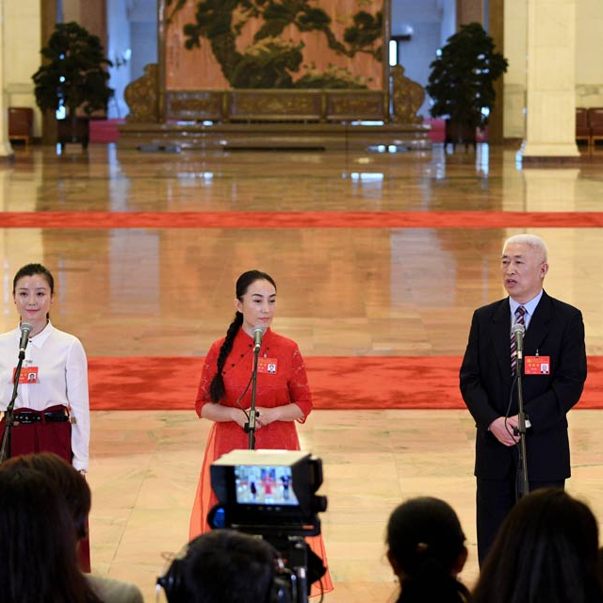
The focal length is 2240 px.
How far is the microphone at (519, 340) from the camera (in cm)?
770.9
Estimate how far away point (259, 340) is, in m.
7.801
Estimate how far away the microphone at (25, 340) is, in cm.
790.5
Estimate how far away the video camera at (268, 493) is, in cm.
505.6
